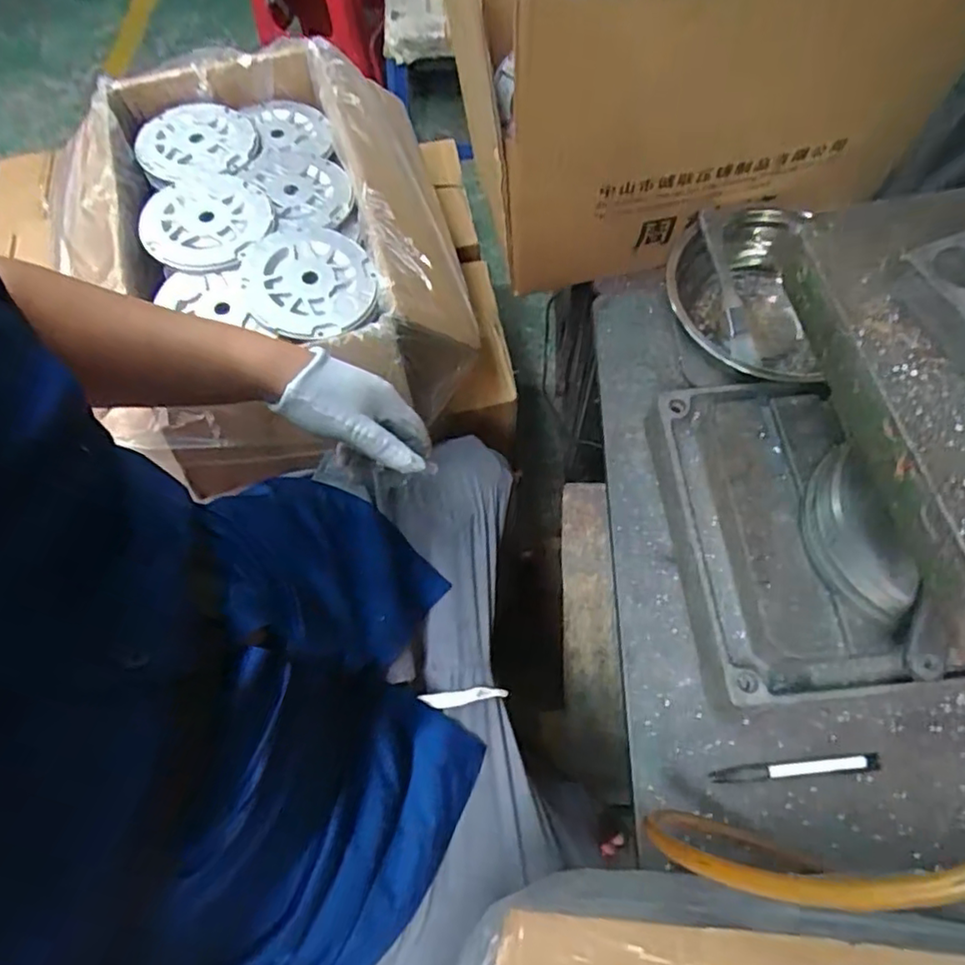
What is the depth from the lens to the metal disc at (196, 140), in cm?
75.9
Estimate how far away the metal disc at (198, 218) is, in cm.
69.0
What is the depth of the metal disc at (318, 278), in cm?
66.1
